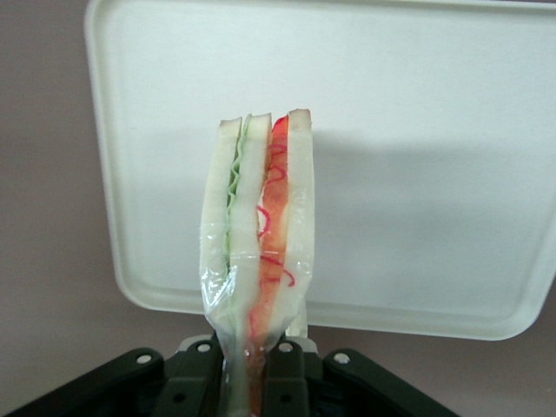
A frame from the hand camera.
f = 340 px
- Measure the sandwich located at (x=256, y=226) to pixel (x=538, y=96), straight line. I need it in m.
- roughly 0.238 metres
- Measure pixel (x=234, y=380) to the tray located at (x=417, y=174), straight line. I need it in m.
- roughly 0.212 metres
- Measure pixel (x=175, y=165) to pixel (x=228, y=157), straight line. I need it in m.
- roughly 0.155 metres
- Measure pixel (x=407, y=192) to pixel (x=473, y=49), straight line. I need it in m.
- roughly 0.108 metres
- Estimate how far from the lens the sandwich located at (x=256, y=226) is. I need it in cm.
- roughly 12.2 centimetres
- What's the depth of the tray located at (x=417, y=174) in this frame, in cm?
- roughly 26.2 centimetres
